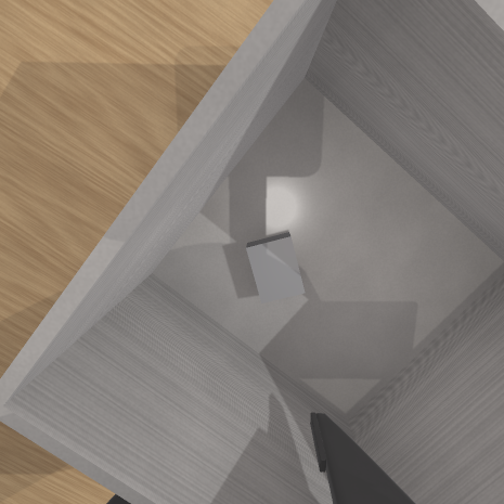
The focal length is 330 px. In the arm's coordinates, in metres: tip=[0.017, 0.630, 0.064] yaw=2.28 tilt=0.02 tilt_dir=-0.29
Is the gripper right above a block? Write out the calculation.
Block: pixel (275, 268)
Spot straight below the gripper: (261, 355)
Gap right in the image ≈ 0.006 m
Gap up in the image ≈ 0.046 m
Image right, in the arm's axes = (cos(yaw), sin(yaw)) = (cos(2.28), sin(2.28)) = (-0.651, 0.759)
Image up, in the arm's axes = (-sin(yaw), cos(yaw)) = (-0.759, -0.651)
Move = gap right * image right + gap up * image up = 0.006 * (-0.651, 0.759) + 0.046 * (-0.759, -0.651) = (-0.039, -0.025) m
Goal = tip + move = (0.017, 0.630) + (-0.039, -0.025) = (-0.022, 0.605) m
Distance to move = sqrt((-0.039)^2 + (-0.025)^2) = 0.046 m
Lined up (within 0.02 m)? 0.046 >= 0.02, so no
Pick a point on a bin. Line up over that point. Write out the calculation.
Bin: pixel (401, 263)
Spot straight below the gripper: (261, 355)
Gap right in the image ≈ 0.060 m
Gap up in the image ≈ 0.045 m
Image right, in the arm's axes = (cos(yaw), sin(yaw)) = (cos(2.28), sin(2.28)) = (-0.651, 0.759)
Image up, in the arm's axes = (-sin(yaw), cos(yaw)) = (-0.759, -0.651)
Move = gap right * image right + gap up * image up = 0.060 * (-0.651, 0.759) + 0.045 * (-0.759, -0.651) = (-0.073, 0.016) m
Goal = tip + move = (0.017, 0.630) + (-0.073, 0.016) = (-0.056, 0.646) m
Distance to move = sqrt((-0.073)^2 + 0.016^2) = 0.075 m
Lined up to begin with (within 0.02 m)? 0.075 >= 0.02, so no
